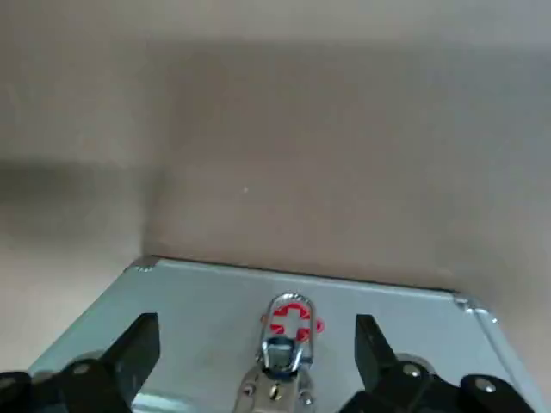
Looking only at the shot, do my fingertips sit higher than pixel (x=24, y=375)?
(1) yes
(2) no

(1) yes

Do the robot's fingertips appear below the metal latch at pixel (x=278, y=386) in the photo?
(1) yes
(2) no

(2) no

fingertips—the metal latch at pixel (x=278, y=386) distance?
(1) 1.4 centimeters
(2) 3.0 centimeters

(2) 3.0 centimeters

